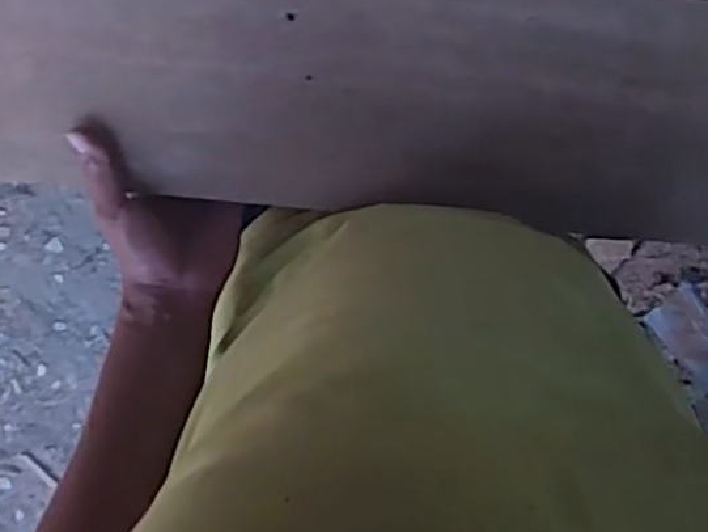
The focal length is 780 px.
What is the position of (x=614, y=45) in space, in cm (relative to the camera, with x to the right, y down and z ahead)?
(18.9, -16.0, 53.6)

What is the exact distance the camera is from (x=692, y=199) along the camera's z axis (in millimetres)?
581

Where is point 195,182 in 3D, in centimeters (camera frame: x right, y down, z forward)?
(-11.7, -6.5, 60.9)

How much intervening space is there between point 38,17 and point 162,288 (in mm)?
211

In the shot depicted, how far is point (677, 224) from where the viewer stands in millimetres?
586

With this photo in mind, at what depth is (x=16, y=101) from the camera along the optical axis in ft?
1.948

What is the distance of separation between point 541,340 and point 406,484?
116mm

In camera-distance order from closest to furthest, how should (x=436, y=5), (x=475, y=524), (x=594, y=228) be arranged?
(x=475, y=524) → (x=436, y=5) → (x=594, y=228)

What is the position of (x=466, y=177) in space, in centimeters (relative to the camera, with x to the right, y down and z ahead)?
(8.7, -6.8, 59.2)

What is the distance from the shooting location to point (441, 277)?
418 mm

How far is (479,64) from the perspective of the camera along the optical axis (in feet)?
1.813

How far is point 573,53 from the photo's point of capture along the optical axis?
0.543 m

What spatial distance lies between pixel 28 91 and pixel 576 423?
1.517 ft

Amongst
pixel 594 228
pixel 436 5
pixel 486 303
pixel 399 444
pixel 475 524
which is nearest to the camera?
pixel 475 524

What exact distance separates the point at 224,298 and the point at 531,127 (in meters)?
0.269

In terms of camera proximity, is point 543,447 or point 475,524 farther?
point 543,447

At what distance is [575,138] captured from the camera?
1.869 ft

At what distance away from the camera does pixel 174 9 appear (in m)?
0.560

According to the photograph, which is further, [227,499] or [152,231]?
[152,231]

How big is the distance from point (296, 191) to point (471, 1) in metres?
0.195

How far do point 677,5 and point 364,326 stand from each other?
1.090 feet

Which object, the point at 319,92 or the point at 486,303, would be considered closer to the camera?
the point at 486,303

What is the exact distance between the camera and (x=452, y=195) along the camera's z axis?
60.0 cm
